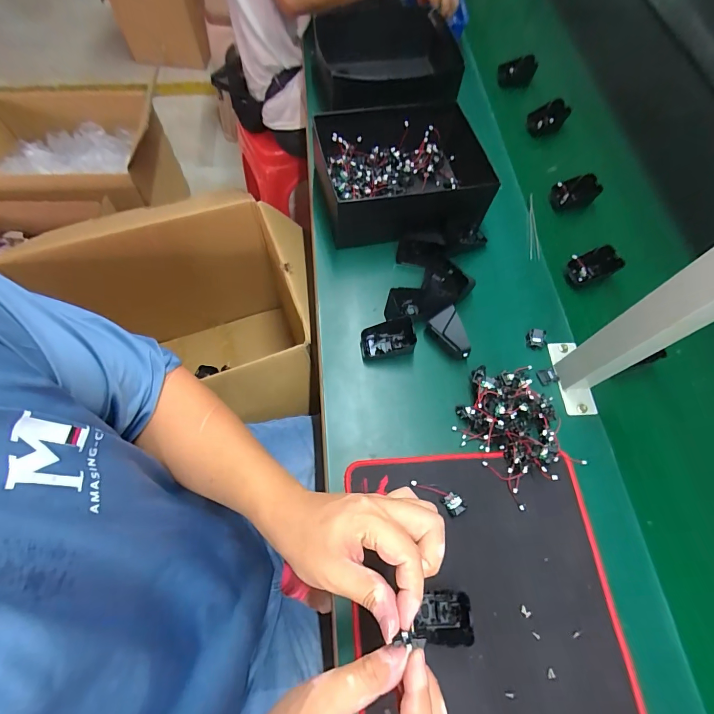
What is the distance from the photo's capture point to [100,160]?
101.6 cm

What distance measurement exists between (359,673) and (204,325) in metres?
0.920

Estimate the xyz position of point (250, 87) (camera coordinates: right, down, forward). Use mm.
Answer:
(-225, -568, 797)

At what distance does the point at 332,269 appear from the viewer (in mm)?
569

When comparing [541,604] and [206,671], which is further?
[541,604]

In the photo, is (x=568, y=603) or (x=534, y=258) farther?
(x=534, y=258)

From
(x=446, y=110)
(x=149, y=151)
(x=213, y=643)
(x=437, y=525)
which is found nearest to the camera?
(x=437, y=525)

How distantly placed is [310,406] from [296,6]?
27.10 inches

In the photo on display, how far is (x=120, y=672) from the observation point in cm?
22.9

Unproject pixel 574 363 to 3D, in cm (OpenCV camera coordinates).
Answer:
(26.0, 0.7, 45.1)

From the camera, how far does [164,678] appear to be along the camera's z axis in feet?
0.881

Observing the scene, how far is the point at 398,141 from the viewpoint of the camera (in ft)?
1.931

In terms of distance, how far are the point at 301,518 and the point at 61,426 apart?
0.579 ft

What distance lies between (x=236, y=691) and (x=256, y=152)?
1.049 metres

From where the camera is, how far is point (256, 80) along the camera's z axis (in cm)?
77.4

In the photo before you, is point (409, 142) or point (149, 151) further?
point (149, 151)

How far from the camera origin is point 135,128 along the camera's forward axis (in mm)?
1071

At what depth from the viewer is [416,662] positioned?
9.68 inches

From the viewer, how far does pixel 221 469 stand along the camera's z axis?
1.116 ft

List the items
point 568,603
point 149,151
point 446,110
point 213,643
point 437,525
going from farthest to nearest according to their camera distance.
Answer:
point 149,151
point 446,110
point 568,603
point 213,643
point 437,525

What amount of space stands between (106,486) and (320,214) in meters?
0.448

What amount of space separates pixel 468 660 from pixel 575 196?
64.6 centimetres

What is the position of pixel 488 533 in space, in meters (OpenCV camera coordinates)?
(0.145, 0.195, 0.419)
